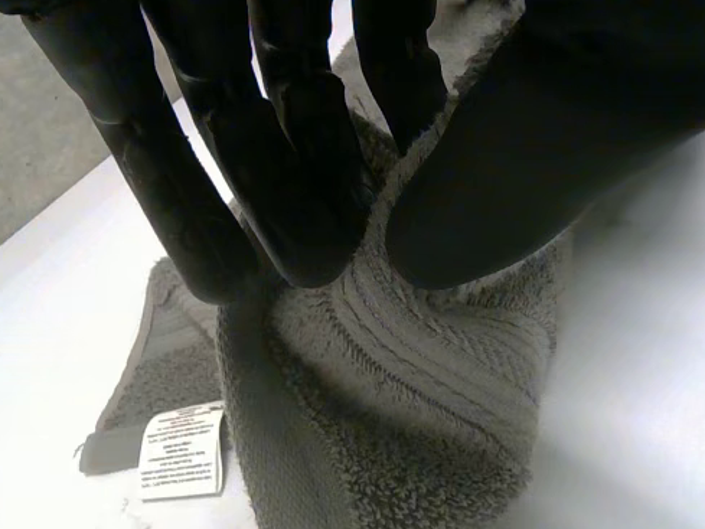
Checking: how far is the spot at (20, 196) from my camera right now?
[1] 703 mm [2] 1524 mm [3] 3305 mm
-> 1
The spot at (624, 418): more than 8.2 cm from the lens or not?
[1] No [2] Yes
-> 2
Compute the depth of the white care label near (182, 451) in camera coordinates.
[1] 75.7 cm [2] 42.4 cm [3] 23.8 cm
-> 3
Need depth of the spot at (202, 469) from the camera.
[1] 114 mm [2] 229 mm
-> 2
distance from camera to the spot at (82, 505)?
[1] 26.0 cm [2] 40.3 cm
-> 1
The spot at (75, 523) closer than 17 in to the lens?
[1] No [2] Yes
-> 2
